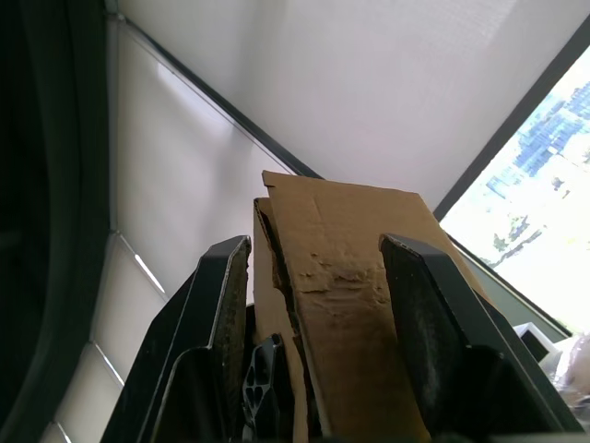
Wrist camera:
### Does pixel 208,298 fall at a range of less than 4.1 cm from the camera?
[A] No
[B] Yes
A

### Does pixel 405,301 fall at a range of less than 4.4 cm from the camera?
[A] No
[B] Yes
A

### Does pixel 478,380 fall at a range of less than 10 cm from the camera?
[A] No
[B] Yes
B

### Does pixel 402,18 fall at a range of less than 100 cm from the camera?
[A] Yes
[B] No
A

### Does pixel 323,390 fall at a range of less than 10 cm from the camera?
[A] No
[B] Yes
B

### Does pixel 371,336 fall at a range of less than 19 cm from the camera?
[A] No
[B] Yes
B

